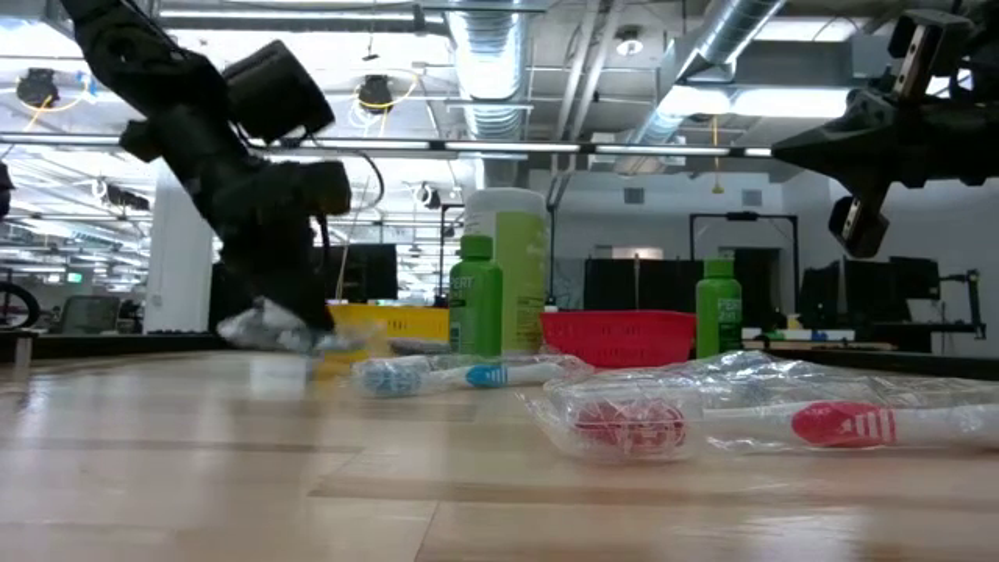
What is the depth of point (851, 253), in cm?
43.4
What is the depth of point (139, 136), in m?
0.391
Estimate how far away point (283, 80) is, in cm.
39.9
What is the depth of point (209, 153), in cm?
38.5
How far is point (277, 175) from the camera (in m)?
0.330
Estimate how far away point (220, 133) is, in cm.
39.5
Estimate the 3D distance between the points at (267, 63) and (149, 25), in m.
0.087
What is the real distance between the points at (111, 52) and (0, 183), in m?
0.147
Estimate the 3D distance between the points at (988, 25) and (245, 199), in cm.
55.7
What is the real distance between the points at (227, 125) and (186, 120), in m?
0.028
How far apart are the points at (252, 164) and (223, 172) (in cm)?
2.2
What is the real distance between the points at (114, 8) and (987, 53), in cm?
66.5
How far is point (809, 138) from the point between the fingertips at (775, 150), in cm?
2.5
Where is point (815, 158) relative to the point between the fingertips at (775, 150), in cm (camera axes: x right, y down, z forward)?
2.5, 0.9, -1.3
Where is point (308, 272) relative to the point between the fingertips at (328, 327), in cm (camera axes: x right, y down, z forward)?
-1.3, -4.3, -0.9
